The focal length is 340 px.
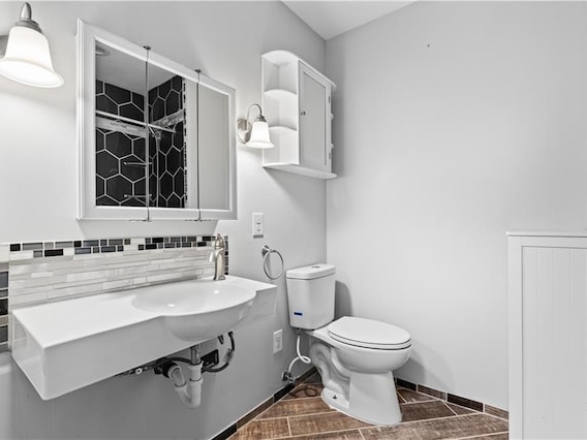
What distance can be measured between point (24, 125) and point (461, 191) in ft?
6.53

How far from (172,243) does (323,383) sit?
127 cm

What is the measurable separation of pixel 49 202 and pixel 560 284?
1940mm

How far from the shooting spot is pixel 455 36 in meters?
1.97

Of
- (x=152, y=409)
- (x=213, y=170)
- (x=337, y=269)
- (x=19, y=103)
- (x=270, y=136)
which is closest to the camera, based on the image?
(x=19, y=103)

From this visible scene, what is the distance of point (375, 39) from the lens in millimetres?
2264

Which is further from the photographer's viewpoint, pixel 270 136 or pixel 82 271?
pixel 270 136

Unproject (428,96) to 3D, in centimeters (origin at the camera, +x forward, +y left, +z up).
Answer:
(205, -81, 74)

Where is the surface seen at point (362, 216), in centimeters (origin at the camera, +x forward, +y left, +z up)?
(232, -47, 2)

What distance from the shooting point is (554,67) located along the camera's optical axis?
5.56 feet

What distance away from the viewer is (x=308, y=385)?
219 centimetres

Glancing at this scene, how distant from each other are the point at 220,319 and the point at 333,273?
4.14ft

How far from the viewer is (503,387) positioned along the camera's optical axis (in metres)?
1.81

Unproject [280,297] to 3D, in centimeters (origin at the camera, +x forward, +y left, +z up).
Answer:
(204, 8, -46)

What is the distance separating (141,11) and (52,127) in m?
0.61

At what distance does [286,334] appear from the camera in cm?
209

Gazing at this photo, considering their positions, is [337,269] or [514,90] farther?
[337,269]

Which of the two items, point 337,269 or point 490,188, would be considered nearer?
point 490,188

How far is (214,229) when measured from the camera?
1.64 m

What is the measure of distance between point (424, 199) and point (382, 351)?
926mm

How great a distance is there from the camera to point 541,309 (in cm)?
145

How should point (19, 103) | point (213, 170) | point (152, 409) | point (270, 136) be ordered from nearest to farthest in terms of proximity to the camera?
1. point (19, 103)
2. point (152, 409)
3. point (213, 170)
4. point (270, 136)

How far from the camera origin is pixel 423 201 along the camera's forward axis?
2.07m
